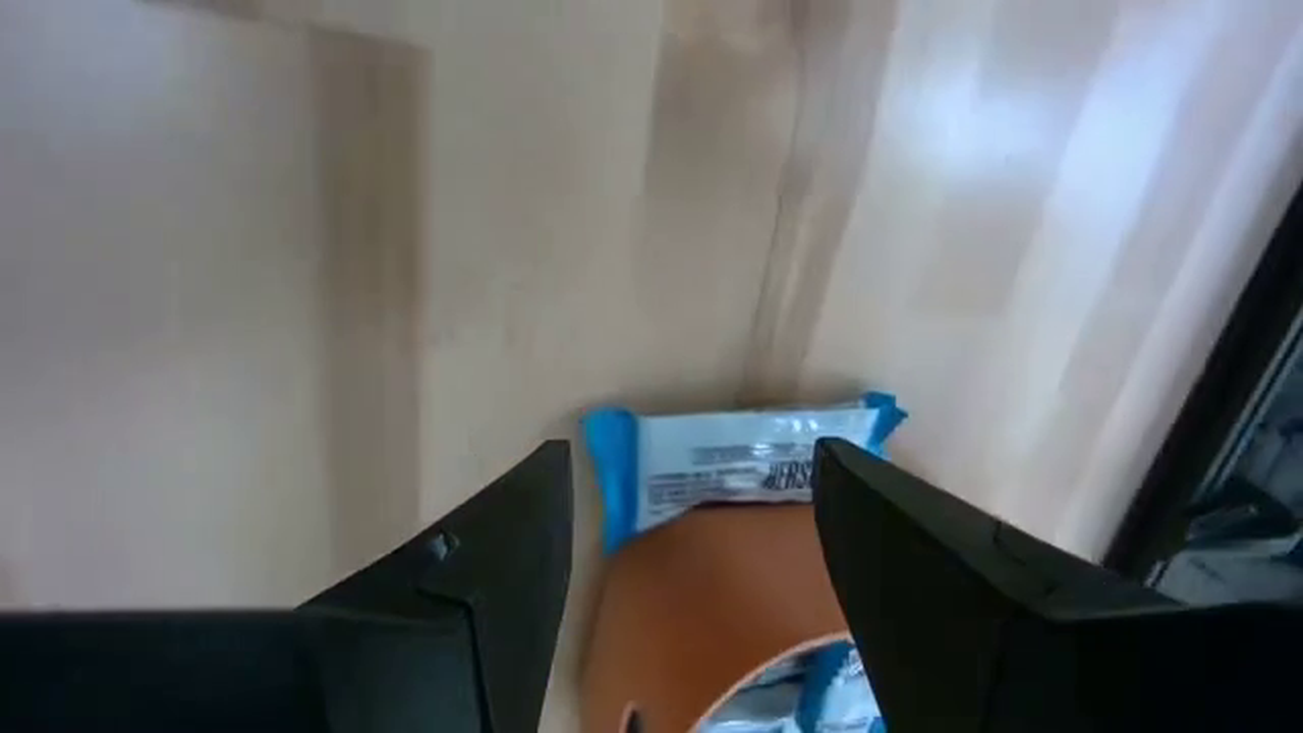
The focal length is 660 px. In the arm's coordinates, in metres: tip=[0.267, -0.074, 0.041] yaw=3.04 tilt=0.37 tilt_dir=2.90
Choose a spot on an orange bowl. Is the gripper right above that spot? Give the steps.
Orange bowl: pixel (713, 619)
Going straight down, the gripper lands at: (609, 353)
Gap right in the picture ≈ 0.010 m
Gap up in the picture ≈ -0.049 m
Picture right, in the arm's axes = (cos(yaw), sin(yaw)) = (cos(3.04), sin(3.04)) = (-0.995, 0.101)
Picture up, in the arm's axes = (-sin(yaw), cos(yaw)) = (-0.101, -0.995)
Move = gap right * picture right + gap up * picture up = 0.010 * (-0.995, 0.101) + (-0.049) * (-0.101, -0.995) = (-0.005, 0.050) m
New position = tip + move = (0.267, -0.074) + (-0.005, 0.050) = (0.262, -0.024) m
Length of the move = sqrt((-0.005)^2 + 0.050^2) = 0.050 m
Lined up (within 0.02 m)? 0.050 >= 0.02, so no
